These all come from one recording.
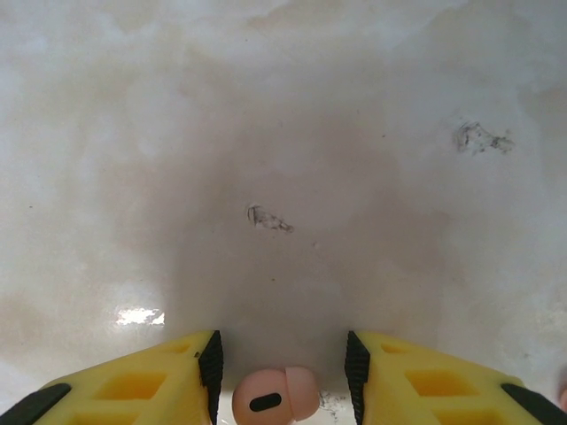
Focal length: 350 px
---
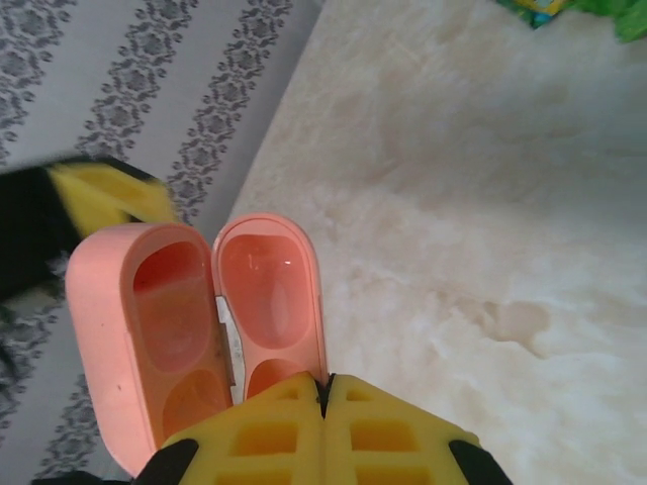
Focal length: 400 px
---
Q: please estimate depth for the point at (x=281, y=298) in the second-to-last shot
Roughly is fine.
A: Roughly 90 mm.
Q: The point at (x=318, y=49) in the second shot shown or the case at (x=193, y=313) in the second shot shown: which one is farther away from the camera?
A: The point at (x=318, y=49) in the second shot shown is the farther one.
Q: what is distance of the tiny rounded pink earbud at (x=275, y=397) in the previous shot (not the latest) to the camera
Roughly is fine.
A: Around 84 mm.
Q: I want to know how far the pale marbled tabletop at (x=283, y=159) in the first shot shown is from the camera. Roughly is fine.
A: Around 82 mm.
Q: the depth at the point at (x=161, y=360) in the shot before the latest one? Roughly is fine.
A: Its depth is about 73 mm.
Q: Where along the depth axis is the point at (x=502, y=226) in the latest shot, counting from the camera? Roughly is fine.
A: It's roughly 247 mm from the lens.
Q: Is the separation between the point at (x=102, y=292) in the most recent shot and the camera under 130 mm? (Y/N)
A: Y.
